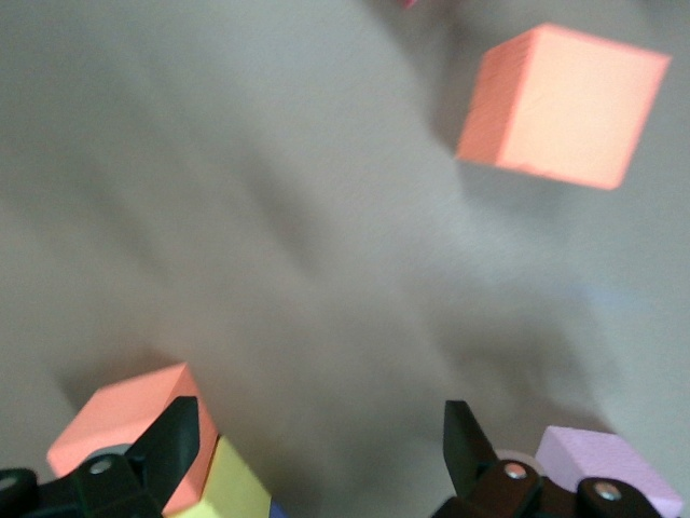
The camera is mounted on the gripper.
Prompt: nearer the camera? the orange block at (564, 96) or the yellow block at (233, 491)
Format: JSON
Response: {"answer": "orange block"}

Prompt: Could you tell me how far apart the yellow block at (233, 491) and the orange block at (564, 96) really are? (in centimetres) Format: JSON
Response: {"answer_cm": 29.7}

